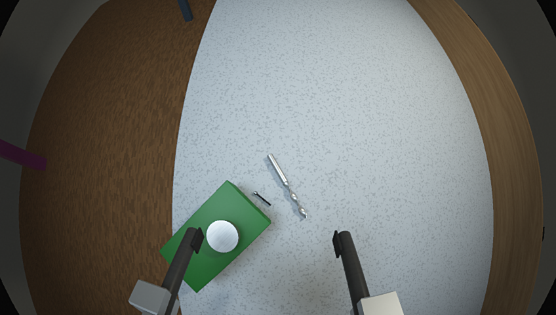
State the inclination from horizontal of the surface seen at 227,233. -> roughly 0°
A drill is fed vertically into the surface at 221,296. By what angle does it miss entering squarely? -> roughly 0°
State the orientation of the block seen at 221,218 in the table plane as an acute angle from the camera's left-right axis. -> roughly 46°
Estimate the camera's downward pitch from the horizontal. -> roughly 75°
